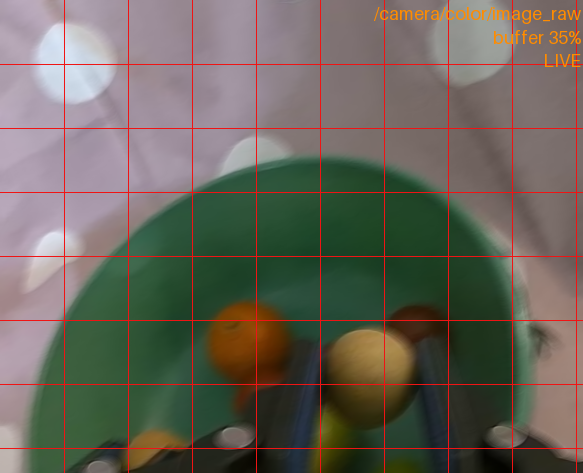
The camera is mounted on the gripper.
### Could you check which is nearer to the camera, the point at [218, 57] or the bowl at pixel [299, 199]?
The bowl at pixel [299, 199]

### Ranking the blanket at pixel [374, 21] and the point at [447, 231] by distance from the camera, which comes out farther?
The blanket at pixel [374, 21]

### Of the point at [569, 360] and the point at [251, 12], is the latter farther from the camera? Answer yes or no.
Yes

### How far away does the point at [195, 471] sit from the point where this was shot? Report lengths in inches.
2.8 inches

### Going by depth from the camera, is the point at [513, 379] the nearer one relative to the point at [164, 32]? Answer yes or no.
Yes

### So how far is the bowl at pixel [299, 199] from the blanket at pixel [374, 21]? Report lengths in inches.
7.6 inches

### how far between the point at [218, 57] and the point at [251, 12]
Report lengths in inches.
1.8 inches

